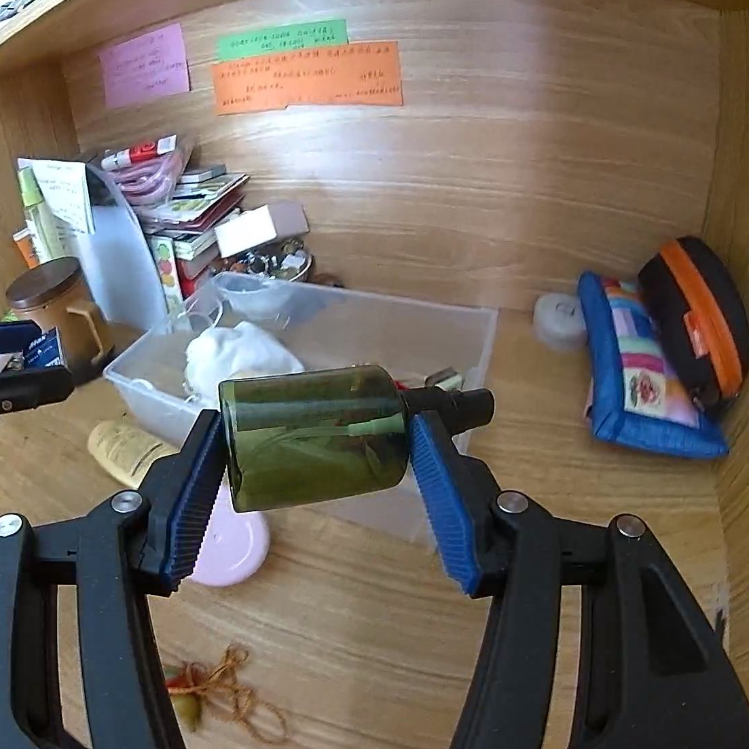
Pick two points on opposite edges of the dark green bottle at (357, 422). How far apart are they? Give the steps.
Physical size ≈ 3.6 cm
Edge pixels: (352, 367), (365, 492)
Size in pixels = √((365 - 352)² + (492 - 367)²) = 126 px
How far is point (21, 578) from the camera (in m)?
0.049
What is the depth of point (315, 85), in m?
0.368
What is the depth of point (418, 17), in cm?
29.3
